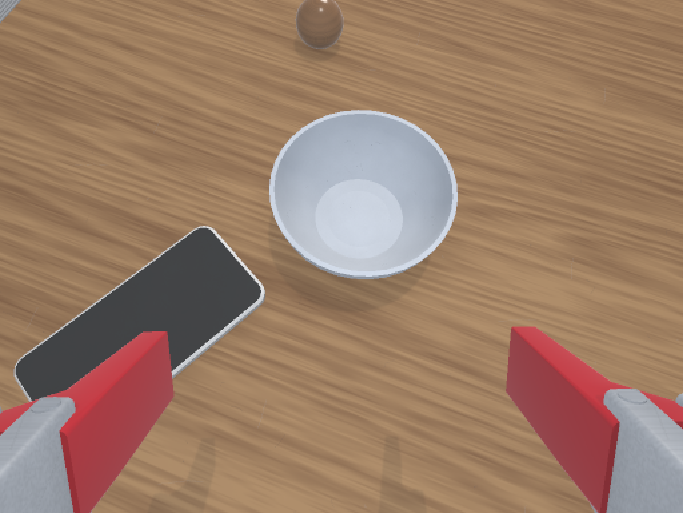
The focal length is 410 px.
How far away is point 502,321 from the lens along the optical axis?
0.283 meters

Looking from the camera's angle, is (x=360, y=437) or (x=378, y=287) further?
(x=378, y=287)

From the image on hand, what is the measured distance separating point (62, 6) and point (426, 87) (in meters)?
0.333

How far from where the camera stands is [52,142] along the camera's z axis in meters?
0.322

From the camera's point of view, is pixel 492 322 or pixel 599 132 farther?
pixel 599 132

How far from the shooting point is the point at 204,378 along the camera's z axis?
0.868ft

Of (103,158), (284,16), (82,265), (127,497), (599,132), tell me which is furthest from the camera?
(284,16)

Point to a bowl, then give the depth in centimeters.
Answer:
[363, 194], 30.9 centimeters

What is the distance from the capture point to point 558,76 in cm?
35.9

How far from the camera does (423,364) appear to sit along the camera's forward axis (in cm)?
27.2

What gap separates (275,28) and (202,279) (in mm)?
239

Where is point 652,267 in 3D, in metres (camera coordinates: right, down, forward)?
(0.225, 0.008, 0.300)

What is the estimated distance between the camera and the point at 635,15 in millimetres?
387

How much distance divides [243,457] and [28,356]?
0.148 metres

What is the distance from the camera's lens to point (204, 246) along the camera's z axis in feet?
0.942

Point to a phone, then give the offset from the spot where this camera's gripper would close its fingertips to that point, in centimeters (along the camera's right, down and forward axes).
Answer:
(151, 298), offset (-12.5, -0.3, 15.3)

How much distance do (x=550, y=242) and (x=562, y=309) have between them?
50mm

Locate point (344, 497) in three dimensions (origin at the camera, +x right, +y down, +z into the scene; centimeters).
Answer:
(0.2, 14.2, 24.4)

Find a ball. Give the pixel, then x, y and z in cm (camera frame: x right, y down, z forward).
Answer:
(319, 23), at (-1.7, -18.5, 32.9)

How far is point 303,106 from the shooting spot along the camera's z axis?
1.118ft
